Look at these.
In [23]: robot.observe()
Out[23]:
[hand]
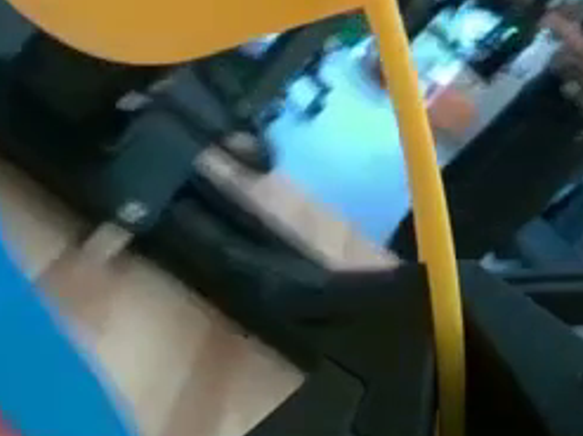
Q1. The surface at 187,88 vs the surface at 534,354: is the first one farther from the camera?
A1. Yep.

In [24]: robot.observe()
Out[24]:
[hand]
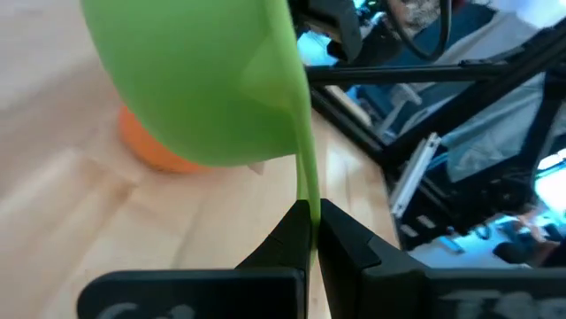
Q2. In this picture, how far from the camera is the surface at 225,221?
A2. 21.7 cm.

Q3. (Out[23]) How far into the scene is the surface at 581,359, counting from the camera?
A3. 7.2 cm.

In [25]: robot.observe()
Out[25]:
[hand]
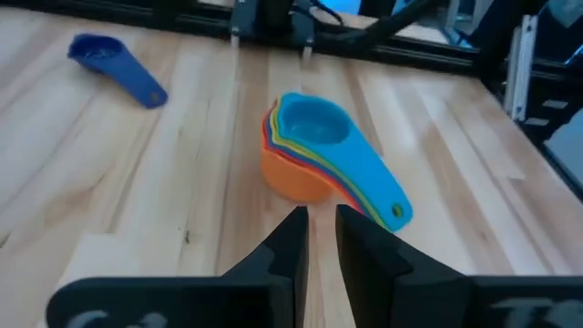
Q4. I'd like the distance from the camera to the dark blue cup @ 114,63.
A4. 30.8 cm.

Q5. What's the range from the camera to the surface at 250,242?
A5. 22.6 cm.

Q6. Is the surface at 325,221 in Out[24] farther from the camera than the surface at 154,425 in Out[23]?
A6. Nope.

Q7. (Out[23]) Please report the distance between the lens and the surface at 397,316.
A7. 8.6 cm.

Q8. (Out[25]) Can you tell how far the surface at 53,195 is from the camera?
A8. 21.9 cm.

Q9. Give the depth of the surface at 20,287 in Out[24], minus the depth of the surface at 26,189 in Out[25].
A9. -9.5 cm.

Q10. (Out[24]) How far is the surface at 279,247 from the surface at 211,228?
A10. 15.0 cm.

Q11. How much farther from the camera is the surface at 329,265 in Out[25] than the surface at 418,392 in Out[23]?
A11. 15.8 cm.

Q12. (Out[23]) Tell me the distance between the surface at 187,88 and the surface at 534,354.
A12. 28.6 cm.

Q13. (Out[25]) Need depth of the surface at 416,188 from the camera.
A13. 30.1 cm.

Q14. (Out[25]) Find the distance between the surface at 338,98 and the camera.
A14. 38.0 cm.

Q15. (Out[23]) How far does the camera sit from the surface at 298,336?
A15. 33.5 cm.

